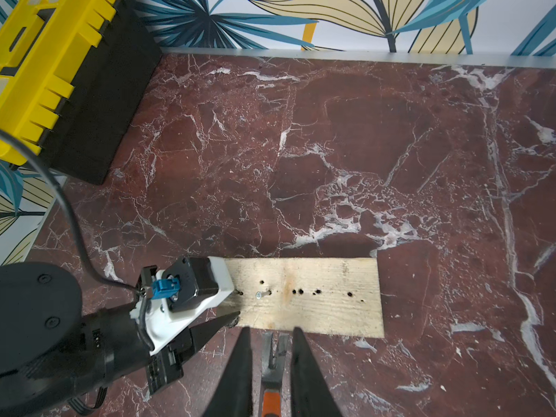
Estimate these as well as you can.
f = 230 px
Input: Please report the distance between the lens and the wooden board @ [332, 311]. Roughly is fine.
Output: 275 mm
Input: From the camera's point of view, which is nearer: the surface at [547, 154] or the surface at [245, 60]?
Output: the surface at [547, 154]
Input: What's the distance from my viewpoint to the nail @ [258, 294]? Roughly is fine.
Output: 299 mm
